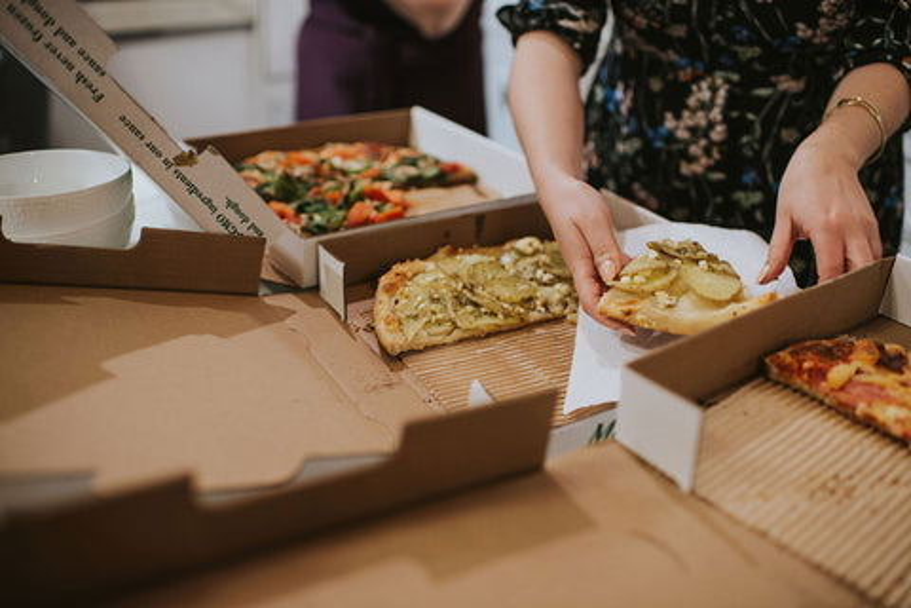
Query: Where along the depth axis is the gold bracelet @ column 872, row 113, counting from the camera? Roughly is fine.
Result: 46 inches
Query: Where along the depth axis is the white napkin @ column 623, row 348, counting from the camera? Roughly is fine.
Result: 44 inches
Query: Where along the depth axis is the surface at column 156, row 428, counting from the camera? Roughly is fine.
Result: 37 inches
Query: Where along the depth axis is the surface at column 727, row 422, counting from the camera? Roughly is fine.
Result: 38 inches
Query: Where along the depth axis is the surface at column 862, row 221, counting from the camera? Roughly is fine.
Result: 43 inches
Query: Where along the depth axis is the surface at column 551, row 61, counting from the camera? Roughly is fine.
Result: 52 inches
